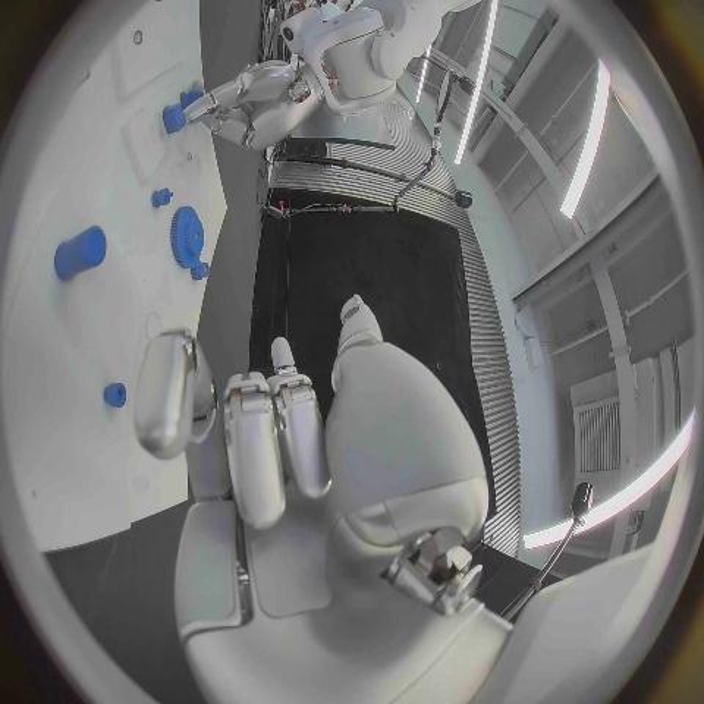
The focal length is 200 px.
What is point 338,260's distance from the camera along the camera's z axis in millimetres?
967

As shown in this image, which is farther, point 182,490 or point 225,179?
point 225,179

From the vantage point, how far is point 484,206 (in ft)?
6.080

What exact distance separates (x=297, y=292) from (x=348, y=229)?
1.366 feet

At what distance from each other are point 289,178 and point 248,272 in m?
0.788

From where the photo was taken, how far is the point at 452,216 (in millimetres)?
1444

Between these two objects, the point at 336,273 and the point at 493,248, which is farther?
the point at 493,248

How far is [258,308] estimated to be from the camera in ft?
2.725

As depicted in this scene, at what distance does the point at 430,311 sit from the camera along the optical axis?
1110mm

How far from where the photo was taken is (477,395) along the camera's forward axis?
45.72 inches

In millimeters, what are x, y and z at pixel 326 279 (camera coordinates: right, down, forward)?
(-95, -283, 936)

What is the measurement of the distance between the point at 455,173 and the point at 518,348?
181.9cm

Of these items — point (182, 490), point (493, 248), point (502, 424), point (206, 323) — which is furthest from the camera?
point (493, 248)

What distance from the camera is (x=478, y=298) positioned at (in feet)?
4.465

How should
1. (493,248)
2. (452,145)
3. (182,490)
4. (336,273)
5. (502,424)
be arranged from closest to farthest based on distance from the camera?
1. (182,490)
2. (336,273)
3. (502,424)
4. (493,248)
5. (452,145)

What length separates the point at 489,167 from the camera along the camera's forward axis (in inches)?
82.98

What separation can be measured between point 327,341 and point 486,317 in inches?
51.30

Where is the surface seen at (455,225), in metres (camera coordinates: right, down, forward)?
(0.952, -0.884, 1.436)

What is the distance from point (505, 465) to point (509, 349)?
0.789 meters

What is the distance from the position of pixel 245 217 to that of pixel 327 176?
838 mm

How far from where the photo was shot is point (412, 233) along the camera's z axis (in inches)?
45.05

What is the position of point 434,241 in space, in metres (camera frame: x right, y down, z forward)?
(0.610, -0.609, 1.200)

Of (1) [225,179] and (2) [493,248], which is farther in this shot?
(2) [493,248]
